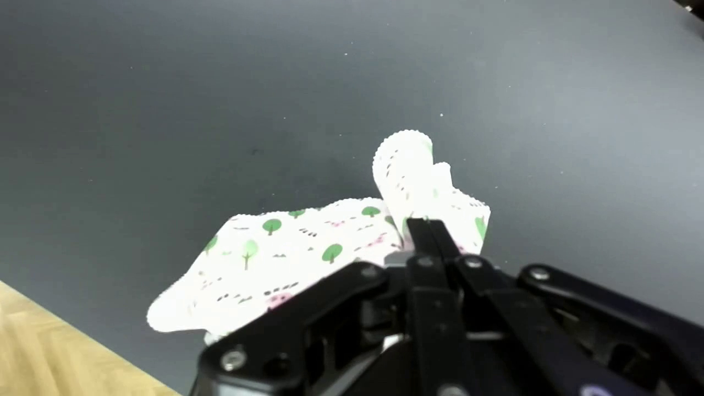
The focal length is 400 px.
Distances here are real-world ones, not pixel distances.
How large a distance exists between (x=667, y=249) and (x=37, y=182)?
2.432 ft

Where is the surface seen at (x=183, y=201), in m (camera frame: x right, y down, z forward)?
(-0.205, 0.002, 0.486)

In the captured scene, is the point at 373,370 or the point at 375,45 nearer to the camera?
the point at 373,370

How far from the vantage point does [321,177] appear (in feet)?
1.524

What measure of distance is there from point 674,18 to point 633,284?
0.919ft

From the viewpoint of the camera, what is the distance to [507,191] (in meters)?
0.449

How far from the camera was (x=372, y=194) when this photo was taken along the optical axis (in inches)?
18.25

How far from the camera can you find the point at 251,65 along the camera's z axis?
17.57 inches

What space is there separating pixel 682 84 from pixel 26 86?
0.721 metres

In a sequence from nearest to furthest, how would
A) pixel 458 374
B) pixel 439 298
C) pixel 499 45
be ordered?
pixel 458 374 < pixel 439 298 < pixel 499 45

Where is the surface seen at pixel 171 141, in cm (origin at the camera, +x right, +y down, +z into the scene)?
(-21.3, -6.8, 47.2)

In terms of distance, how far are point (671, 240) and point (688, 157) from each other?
9.2cm

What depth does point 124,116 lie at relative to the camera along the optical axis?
47.1 cm

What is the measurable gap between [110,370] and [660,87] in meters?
1.790

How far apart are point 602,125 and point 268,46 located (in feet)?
1.203

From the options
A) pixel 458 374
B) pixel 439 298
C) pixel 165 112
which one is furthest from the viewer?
pixel 165 112

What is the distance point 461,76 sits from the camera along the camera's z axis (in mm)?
429

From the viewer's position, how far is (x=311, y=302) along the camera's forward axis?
0.345ft

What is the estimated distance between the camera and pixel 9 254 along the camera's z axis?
522 mm

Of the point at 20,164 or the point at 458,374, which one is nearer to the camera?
the point at 458,374

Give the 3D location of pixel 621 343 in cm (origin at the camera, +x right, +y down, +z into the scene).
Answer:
(6.7, 3.6, 10.1)

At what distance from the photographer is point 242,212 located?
48.1 centimetres

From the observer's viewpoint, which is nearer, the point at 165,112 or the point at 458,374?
the point at 458,374
